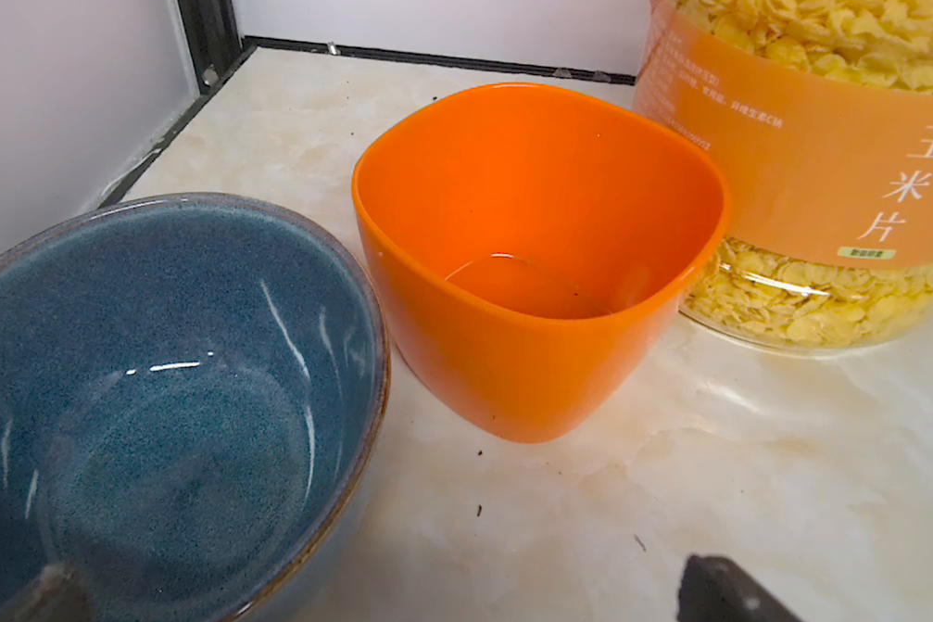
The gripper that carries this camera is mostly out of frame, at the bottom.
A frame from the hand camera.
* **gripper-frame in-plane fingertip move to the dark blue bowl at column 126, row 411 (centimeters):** left by 8.8, down by 5.7
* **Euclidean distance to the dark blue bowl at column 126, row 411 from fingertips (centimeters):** 15.1
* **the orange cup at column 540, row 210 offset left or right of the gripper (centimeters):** right by 7.1
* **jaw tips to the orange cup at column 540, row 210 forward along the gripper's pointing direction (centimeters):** 18.3
